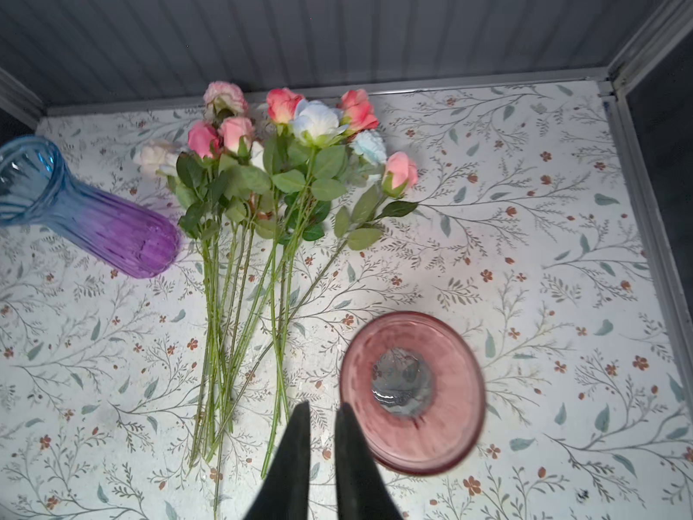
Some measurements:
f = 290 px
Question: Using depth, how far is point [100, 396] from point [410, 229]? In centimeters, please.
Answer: 53.6 cm

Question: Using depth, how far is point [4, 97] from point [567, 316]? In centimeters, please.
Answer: 110.8 cm

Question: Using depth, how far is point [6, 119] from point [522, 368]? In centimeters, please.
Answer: 107.6 cm

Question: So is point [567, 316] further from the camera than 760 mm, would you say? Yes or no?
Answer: no

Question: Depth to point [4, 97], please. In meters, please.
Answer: 0.554 m

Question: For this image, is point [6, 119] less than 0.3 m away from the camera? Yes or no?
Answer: no

